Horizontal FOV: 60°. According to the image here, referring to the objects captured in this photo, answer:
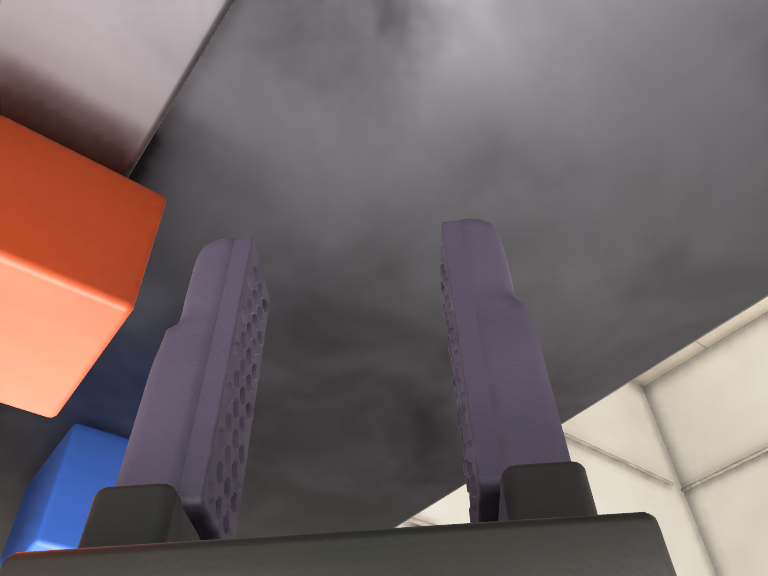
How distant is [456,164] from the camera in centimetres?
18.4

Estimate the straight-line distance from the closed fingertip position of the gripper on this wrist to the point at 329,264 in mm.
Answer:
79

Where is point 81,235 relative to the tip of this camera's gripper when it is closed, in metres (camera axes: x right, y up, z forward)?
(-0.059, 0.006, 0.012)

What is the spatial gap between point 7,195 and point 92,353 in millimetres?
38

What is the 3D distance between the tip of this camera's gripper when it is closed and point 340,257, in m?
0.077

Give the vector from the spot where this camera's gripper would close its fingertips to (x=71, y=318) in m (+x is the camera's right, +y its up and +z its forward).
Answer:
(-0.060, -0.012, 0.010)

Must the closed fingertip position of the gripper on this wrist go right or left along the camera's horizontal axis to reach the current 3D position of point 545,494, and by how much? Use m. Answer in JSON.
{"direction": "right", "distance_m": 0.026}

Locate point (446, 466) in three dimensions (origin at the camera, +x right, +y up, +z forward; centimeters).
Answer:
(2.8, -8.1, 29.9)

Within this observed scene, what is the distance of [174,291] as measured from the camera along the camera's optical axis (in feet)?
0.702

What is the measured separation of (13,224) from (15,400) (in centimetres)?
5.0

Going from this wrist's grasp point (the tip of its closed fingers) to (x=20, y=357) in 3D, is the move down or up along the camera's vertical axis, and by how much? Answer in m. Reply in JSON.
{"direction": "down", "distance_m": 0.021}

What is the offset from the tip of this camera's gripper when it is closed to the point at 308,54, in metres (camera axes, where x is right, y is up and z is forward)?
(-0.012, 0.051, 0.030)

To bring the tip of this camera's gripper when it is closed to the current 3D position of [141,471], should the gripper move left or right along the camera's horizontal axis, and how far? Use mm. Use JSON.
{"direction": "left", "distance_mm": 26}

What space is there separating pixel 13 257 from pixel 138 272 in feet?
0.082

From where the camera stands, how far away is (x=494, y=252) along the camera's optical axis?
4.53 inches

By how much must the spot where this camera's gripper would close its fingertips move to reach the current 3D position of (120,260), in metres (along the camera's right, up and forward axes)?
(-0.051, 0.001, 0.015)

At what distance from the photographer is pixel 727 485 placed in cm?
149.2

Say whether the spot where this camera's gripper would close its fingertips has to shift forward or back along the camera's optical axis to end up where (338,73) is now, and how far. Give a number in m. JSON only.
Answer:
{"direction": "forward", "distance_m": 0.033}

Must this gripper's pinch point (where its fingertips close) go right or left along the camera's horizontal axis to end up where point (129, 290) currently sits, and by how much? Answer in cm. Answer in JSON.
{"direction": "left", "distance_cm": 4.8}

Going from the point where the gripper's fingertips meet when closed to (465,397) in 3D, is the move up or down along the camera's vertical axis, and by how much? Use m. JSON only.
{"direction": "down", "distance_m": 0.021}
